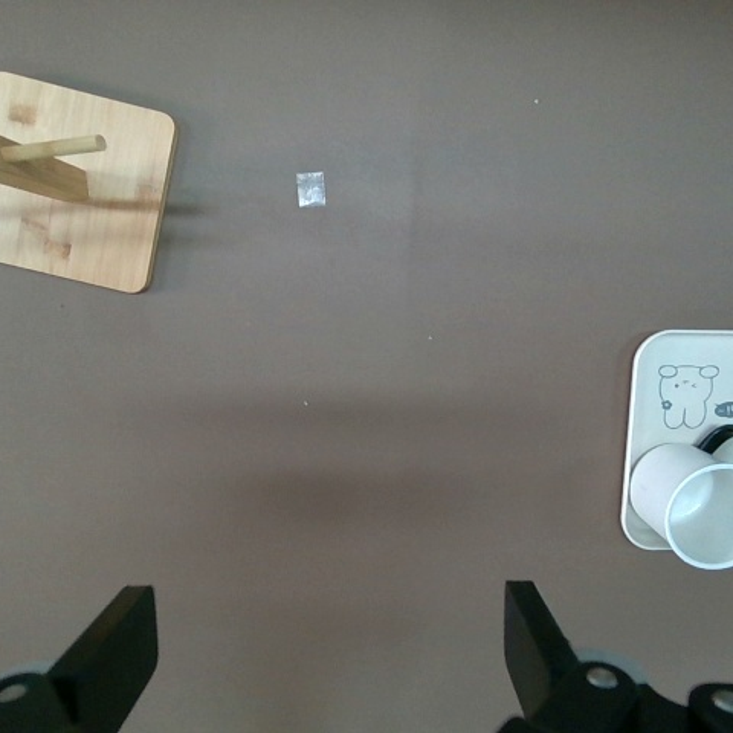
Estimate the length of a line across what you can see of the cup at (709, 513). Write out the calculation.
True size ~ 11.1 cm
Edge pixels: (687, 444), (726, 567)
Size in pixels = sqrt((726 - 687)**2 + (567 - 444)**2) = 129 px
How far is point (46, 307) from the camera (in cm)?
54.1
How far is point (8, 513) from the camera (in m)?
0.568
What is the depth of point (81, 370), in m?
0.551
